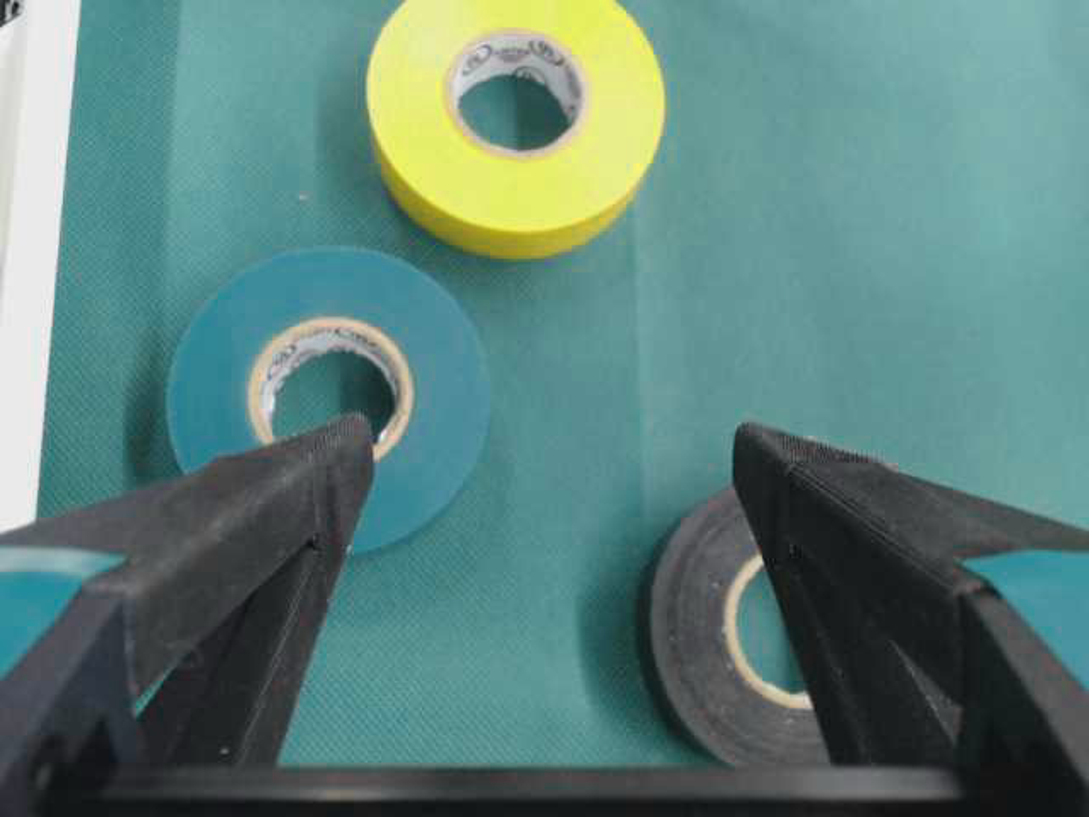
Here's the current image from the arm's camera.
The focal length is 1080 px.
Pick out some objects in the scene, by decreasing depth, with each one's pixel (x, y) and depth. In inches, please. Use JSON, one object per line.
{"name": "yellow tape roll", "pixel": [472, 194], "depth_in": 10.3}
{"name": "blue tape roll", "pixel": [228, 366], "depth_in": 9.7}
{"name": "black tape roll", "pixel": [705, 683], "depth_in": 9.4}

